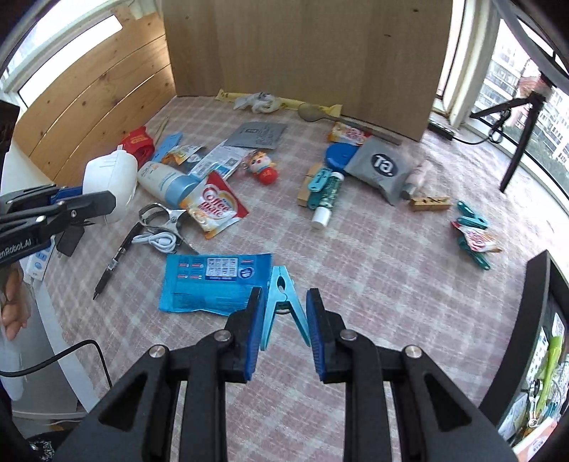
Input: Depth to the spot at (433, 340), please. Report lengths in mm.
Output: Estimated at 163 mm.
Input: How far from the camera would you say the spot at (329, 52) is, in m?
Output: 0.227 m or so.
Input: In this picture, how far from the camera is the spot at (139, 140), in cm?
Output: About 29.9 cm from the camera.
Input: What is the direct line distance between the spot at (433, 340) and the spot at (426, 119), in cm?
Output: Close to 28.9 cm.
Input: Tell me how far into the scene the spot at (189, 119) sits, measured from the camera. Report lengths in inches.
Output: Roughly 14.0 in.
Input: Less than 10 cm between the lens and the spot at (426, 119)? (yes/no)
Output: no
